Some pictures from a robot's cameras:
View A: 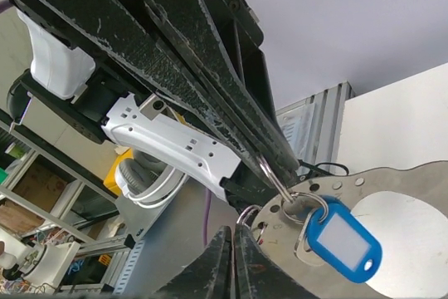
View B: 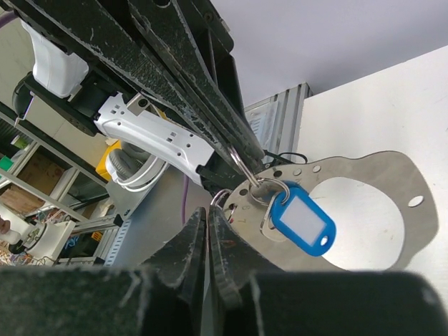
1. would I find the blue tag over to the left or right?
right
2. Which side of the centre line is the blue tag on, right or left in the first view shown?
right
